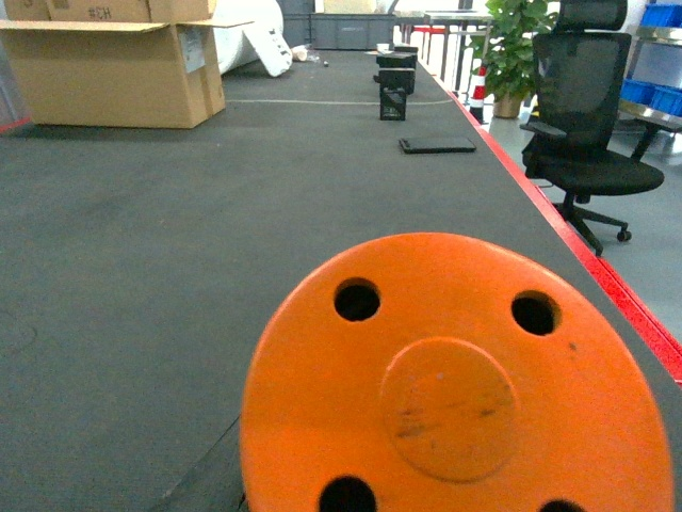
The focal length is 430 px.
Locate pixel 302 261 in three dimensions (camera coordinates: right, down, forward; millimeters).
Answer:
(-64, -5, 585)

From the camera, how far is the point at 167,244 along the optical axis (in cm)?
62.2

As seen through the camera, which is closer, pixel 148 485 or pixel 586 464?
pixel 586 464

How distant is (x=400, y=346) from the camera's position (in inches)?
3.29

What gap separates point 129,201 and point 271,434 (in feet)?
2.58

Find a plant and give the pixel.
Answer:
(510, 48)

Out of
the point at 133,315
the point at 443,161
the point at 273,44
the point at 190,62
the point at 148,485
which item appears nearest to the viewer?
the point at 148,485

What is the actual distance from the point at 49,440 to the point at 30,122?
1212mm

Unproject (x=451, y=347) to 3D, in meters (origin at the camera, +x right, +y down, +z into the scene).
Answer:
(0.020, 0.016, 0.082)

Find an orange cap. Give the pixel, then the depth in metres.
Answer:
[448, 396], 0.078 metres

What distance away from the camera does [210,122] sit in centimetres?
121.3

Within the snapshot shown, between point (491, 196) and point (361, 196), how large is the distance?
0.786 ft

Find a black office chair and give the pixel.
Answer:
(581, 107)

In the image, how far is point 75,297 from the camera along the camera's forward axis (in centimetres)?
51.1

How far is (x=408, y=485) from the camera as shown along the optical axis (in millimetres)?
72

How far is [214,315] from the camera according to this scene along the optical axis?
1.590 feet

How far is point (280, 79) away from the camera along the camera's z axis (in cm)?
181.8

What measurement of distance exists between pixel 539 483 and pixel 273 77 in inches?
78.46

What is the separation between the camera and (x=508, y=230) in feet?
2.20

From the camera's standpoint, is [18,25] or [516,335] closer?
[516,335]
